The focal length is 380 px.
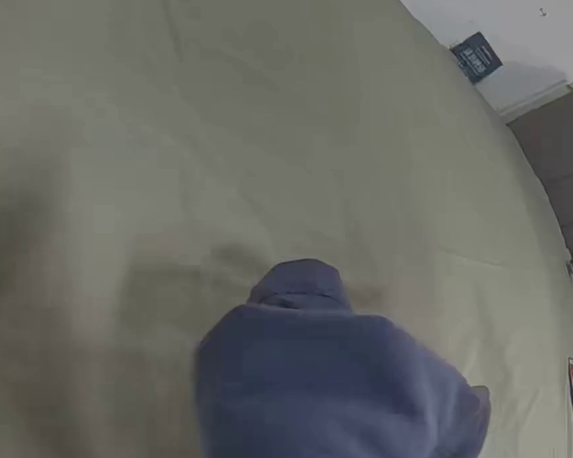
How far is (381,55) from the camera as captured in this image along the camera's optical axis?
0.539 metres

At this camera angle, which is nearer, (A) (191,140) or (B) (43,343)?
(B) (43,343)

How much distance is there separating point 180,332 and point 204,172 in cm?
9.3

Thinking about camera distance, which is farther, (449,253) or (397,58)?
(397,58)

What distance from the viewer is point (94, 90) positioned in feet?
0.626

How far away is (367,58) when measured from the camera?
0.485 meters

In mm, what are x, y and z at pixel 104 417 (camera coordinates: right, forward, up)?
(-71, 121, -66)

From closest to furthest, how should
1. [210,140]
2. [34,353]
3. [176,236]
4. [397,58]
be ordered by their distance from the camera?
[34,353]
[176,236]
[210,140]
[397,58]

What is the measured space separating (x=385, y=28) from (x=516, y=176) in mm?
486

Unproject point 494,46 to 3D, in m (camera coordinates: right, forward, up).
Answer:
(0.636, 1.059, 0.648)

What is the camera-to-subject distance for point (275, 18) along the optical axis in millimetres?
371

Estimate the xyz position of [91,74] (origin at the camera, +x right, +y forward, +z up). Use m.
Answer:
(-0.110, 0.195, 0.095)

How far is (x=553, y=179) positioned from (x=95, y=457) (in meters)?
1.332

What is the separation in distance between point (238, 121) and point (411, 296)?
0.603 feet

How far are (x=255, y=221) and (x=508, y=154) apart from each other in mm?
940

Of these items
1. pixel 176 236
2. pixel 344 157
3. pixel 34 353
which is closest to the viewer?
pixel 34 353

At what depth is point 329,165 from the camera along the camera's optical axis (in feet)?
0.959

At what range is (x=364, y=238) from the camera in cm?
27.7

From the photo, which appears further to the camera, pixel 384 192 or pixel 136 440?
pixel 384 192

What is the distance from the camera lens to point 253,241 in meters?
0.208

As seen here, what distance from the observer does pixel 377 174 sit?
33.7 cm

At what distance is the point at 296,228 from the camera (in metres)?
0.236
